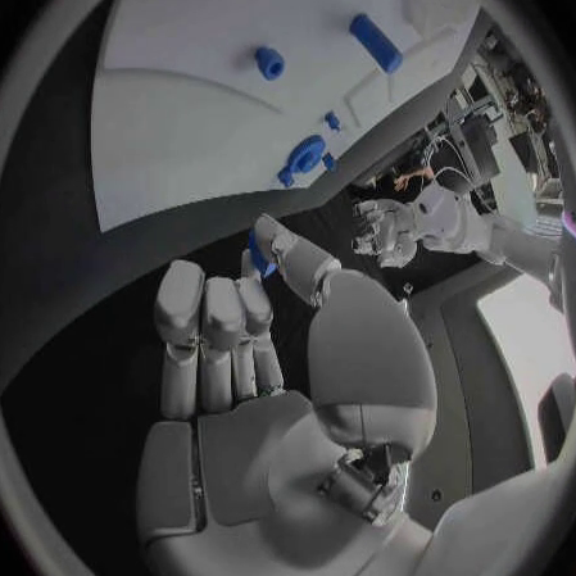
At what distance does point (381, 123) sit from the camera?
0.905 feet

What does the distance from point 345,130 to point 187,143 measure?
0.242 metres

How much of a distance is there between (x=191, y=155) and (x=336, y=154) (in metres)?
0.291

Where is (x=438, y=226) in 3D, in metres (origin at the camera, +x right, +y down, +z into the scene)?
(0.295, -0.098, 0.257)

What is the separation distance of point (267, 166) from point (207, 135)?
11.0cm

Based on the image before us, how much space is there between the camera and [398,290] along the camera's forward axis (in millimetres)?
2621

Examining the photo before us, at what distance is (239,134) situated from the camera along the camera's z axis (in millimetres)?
125

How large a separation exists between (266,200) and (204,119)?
0.236m

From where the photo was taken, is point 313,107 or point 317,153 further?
point 317,153

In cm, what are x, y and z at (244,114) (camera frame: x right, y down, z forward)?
(-3.4, -11.1, 10.9)

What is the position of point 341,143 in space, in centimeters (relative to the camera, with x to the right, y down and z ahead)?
(9.8, -21.1, 26.4)

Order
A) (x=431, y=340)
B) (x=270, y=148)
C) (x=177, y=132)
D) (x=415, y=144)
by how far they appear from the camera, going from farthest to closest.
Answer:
(x=431, y=340) > (x=415, y=144) > (x=270, y=148) > (x=177, y=132)

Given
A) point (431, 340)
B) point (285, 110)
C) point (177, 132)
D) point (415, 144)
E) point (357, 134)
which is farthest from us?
point (431, 340)

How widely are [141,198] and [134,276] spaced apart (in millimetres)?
133

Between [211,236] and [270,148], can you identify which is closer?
[270,148]

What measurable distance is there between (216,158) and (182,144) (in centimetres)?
4.2

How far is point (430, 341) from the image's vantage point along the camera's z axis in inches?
63.29

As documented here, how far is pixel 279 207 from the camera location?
407mm

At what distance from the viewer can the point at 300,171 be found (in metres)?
0.233

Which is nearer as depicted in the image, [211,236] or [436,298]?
[211,236]

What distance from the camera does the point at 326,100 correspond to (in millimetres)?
141

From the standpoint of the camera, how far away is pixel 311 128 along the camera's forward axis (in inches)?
7.09

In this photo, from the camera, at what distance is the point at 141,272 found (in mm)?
193
